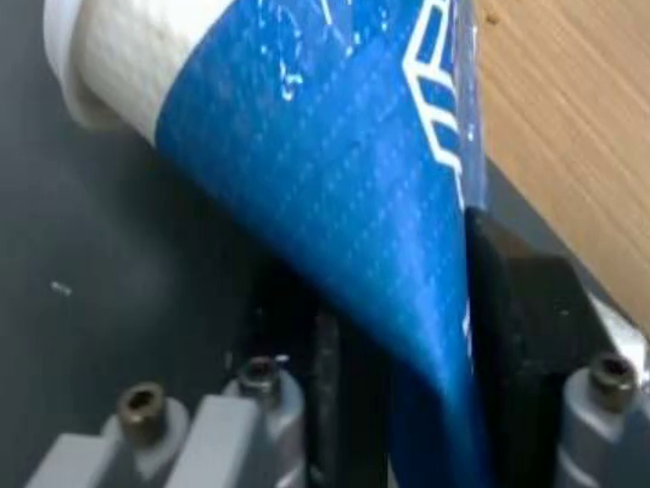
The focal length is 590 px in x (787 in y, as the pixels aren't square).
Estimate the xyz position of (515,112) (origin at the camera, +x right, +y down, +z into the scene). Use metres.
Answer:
(0.056, -0.029, 0.168)

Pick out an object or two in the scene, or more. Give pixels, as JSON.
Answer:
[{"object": "cup", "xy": [301, 83]}]

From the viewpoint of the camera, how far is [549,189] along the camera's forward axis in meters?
0.16

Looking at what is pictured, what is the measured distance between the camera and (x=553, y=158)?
0.17 meters

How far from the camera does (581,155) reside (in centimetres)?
17.3

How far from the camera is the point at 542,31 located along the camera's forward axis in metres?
0.19

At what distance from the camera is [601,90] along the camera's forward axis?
19.0 cm

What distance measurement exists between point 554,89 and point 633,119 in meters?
0.03

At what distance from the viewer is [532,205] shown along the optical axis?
158 millimetres

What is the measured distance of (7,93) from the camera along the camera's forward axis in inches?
4.86

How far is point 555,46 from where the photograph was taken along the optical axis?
0.19 meters

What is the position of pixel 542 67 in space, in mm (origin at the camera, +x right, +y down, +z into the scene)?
(69, -42, 181)
